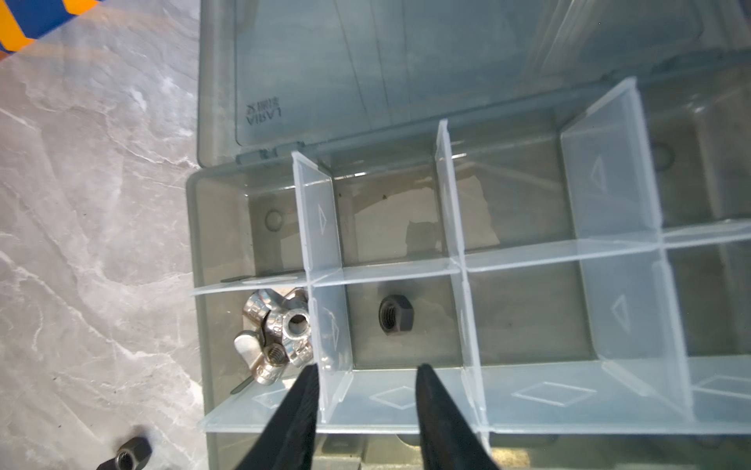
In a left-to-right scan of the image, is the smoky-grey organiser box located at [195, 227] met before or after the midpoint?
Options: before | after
before
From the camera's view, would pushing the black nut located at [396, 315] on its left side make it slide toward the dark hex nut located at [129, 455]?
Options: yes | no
no
